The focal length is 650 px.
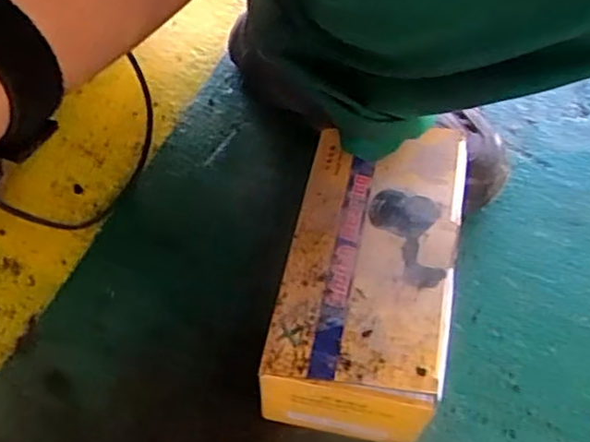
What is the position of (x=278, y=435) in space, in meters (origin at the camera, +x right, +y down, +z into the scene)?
(-0.010, 0.135, 0.405)

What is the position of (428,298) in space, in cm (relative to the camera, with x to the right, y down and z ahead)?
(7.3, 4.2, 34.9)

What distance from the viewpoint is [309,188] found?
0.418 m

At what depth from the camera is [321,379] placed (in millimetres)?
337

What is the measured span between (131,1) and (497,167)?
0.329m

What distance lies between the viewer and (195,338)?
1.470ft

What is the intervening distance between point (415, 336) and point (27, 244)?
295 mm

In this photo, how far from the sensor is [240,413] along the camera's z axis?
414 millimetres

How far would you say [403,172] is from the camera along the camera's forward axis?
397mm

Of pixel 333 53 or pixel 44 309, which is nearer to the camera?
pixel 333 53

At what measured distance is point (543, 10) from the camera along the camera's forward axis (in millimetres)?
205

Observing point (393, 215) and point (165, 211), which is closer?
point (393, 215)

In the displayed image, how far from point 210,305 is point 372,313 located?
150mm

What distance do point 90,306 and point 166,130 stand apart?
0.161 meters

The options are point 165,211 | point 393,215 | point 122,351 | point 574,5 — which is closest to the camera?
point 574,5

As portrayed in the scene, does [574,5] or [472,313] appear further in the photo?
[472,313]

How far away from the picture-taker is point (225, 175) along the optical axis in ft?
1.711

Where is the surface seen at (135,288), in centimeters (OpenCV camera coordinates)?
(-11.5, 4.9, 46.8)

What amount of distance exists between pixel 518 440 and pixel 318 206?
19.5 cm

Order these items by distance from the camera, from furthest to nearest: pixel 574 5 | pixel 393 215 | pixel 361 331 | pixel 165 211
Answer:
pixel 165 211 → pixel 393 215 → pixel 361 331 → pixel 574 5

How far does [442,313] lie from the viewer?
13.74 inches

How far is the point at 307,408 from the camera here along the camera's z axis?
0.378 metres

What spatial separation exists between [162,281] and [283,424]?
14.0cm
